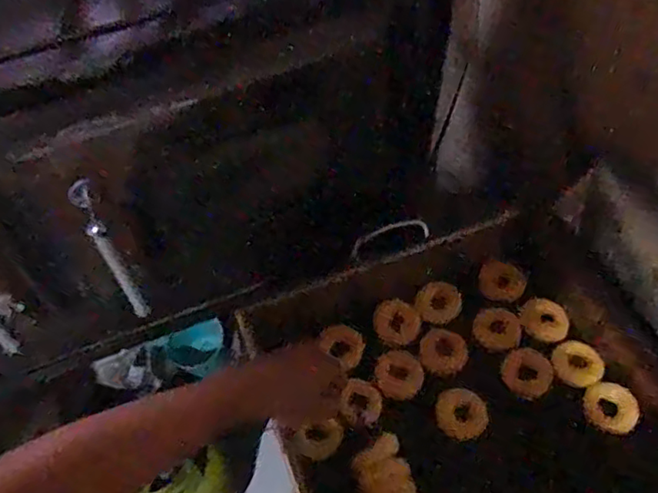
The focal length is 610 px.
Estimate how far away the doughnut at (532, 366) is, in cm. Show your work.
Edges: (500, 373), (553, 373)
Physical size ≈ 8.1 cm
Size in the image = 553 - 500 = 53 px
Depth = focal length * physical size / size in the image = 610 * 8.1 / 53 = 93.2 cm
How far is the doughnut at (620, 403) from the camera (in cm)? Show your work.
Edges: (583, 407), (639, 407)
Physical size ≈ 8.0 cm
Size in the image = 639 - 583 = 56 px
Depth = focal length * physical size / size in the image = 610 * 8.0 / 56 = 87.1 cm
